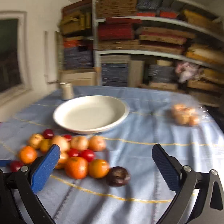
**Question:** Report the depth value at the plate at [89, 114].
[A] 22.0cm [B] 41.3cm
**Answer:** [B]

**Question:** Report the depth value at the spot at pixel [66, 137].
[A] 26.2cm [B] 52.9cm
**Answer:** [A]

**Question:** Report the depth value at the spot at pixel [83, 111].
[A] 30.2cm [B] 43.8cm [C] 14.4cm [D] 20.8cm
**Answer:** [B]

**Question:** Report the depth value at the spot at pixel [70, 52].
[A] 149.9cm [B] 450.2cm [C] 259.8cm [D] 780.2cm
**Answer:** [A]

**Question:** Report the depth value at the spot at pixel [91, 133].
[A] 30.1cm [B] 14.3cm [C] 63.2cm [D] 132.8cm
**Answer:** [A]

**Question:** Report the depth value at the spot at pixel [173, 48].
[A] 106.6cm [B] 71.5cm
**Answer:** [A]

